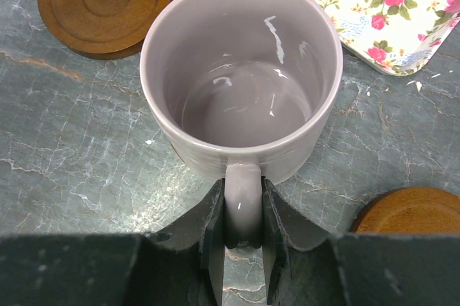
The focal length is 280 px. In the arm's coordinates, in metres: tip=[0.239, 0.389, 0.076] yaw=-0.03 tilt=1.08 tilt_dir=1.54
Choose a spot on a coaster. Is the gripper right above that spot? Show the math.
Coaster: pixel (418, 210)
Where the gripper would land: (244, 184)
Gap right in the picture ≈ 0.127 m
Gap up in the picture ≈ -0.014 m
Picture right, in the arm's axes = (cos(yaw), sin(yaw)) = (cos(-0.03), sin(-0.03)) = (1.000, -0.030)
Picture up, in the arm's axes = (-sin(yaw), cos(yaw)) = (0.030, 1.000)
Move = gap right × picture right + gap up × picture up = 0.127 × (1.000, -0.030) + (-0.014) × (0.030, 1.000) = (0.127, -0.018) m
New position = tip + move = (0.239, 0.389) + (0.127, -0.018) = (0.366, 0.371) m
Length of the move = √(0.127² + (-0.018)²) = 0.128 m
Lined up (within 0.02 m)? 0.128 ≥ 0.02, so no
